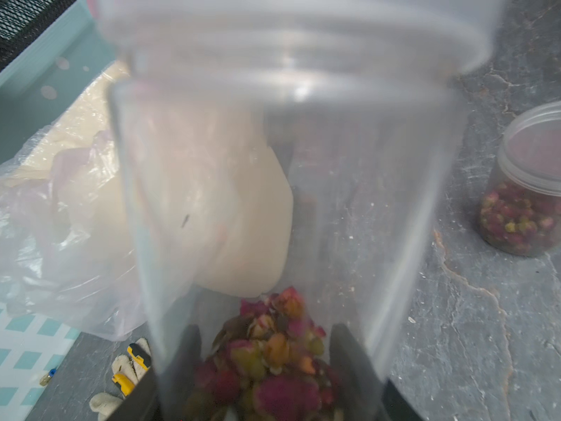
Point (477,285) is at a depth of 0.25 m.
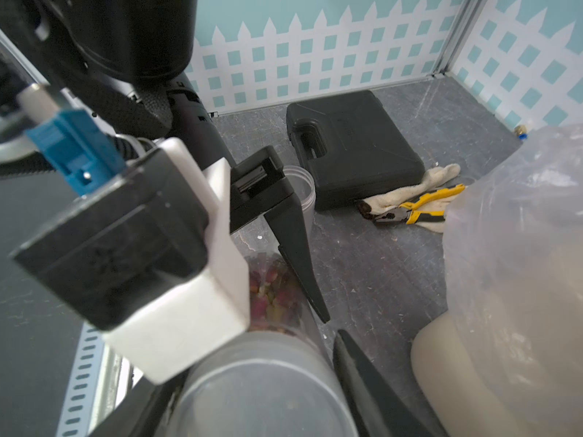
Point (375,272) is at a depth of 0.40 m.
